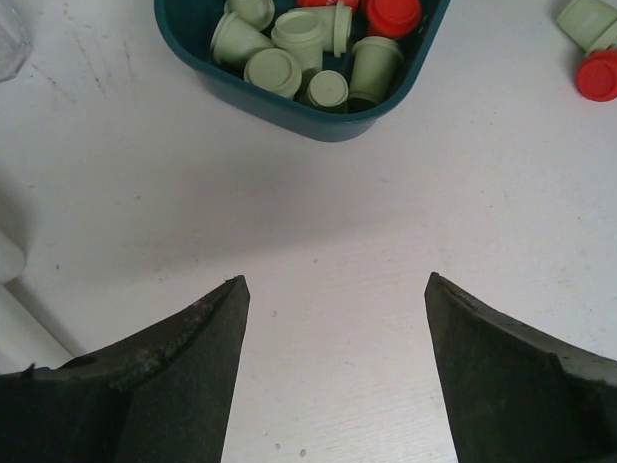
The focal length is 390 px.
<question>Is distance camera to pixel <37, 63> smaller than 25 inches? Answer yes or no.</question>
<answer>yes</answer>
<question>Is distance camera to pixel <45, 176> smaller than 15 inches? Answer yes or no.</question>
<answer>yes</answer>
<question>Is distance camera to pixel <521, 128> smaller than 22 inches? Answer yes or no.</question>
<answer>yes</answer>
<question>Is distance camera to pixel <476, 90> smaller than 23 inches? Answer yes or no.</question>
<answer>yes</answer>
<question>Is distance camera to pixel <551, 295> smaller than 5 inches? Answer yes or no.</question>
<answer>no</answer>
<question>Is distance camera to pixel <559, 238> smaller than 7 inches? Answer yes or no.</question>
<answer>no</answer>
